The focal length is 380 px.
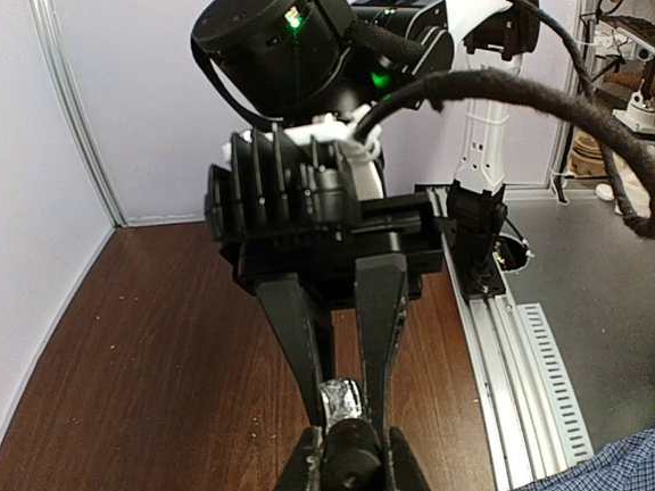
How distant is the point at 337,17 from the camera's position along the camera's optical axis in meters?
0.17

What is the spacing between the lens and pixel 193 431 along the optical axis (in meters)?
0.42

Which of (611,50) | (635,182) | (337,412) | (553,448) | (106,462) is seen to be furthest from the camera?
(635,182)

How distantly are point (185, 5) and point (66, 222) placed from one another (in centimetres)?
49.2

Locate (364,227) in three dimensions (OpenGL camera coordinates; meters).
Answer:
(0.015, 0.007, -0.155)

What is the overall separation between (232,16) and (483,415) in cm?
46.1

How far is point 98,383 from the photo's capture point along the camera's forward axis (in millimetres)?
486

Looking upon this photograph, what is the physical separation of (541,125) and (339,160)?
746 millimetres

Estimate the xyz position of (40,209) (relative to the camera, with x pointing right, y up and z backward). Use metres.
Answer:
(-0.561, 0.070, -0.603)

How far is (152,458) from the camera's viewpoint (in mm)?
395

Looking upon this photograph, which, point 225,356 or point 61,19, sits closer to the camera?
point 225,356

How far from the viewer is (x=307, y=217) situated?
8.1 cm

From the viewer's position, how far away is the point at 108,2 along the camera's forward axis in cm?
54.3

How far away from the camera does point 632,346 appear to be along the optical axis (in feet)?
1.38

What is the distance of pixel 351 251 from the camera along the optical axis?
0.15 m

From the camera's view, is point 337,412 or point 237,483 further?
point 237,483

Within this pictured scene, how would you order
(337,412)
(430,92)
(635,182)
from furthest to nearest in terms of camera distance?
(635,182) → (337,412) → (430,92)

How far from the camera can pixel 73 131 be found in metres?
0.69

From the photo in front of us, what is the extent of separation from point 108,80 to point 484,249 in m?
0.78

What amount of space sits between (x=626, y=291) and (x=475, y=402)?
344 millimetres

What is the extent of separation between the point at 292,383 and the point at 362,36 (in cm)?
41.5

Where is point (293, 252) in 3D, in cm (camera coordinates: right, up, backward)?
(-1.4, -0.3, -15.8)
